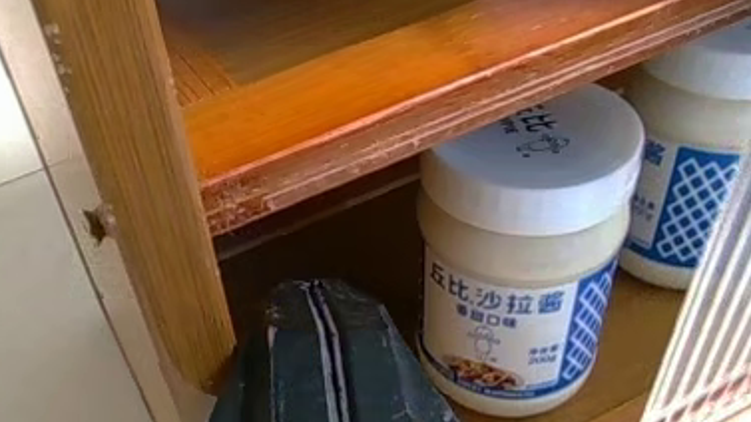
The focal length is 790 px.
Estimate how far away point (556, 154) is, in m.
0.176
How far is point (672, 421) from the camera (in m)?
0.209
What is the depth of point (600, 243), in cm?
18.3
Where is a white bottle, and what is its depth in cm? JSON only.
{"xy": [524, 198], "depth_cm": 17.2}
